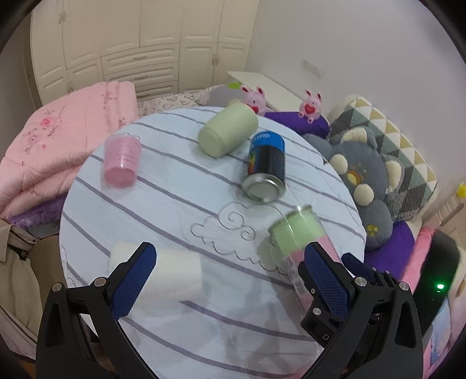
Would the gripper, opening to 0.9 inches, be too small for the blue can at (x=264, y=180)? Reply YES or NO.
YES

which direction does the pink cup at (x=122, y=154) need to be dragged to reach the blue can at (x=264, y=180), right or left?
right

